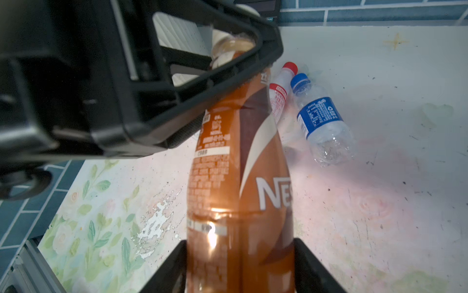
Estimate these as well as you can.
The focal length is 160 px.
If the wrist camera were rolled a full turn about its viewing axis before the shot, which side of the blue-capped bottle near x=327, y=132 would the brown bottle near x=239, y=199 appear on, right or left? left
If you sort the blue-capped bottle near x=327, y=132 and the brown bottle near x=239, y=199 by negative x ascending, which is at index 0, the brown bottle near x=239, y=199 or the blue-capped bottle near x=327, y=132? the blue-capped bottle
Reading the photo row by row from the bottom, which of the brown bottle near x=239, y=199 or the blue-capped bottle near x=327, y=132 would you reach first? the brown bottle
Trimming the image from the bottom edge upward, which of the blue-capped bottle near x=327, y=132 or the brown bottle near x=239, y=199 stays visible longer? the blue-capped bottle
If the rule is 'grab the blue-capped bottle near x=327, y=132 unless it is closer to the camera than the brown bottle near x=239, y=199', should the blue-capped bottle near x=327, y=132 be grabbed? yes
Is it true that the brown bottle near x=239, y=199 is closer to the camera than the blue-capped bottle near x=327, y=132? yes
